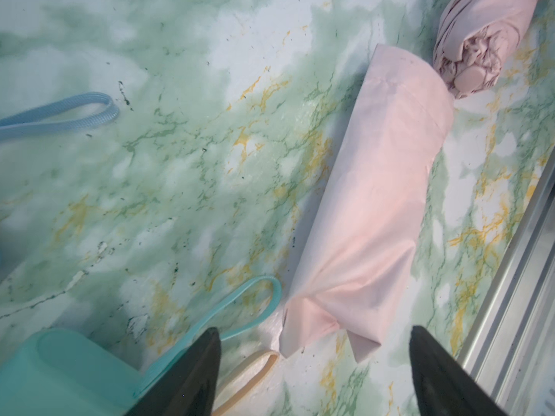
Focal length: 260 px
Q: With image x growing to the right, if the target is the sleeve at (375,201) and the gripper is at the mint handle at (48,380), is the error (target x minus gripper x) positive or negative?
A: positive
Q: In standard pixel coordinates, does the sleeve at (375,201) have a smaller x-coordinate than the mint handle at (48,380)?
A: no
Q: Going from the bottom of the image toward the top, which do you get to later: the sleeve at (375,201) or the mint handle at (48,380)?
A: the sleeve
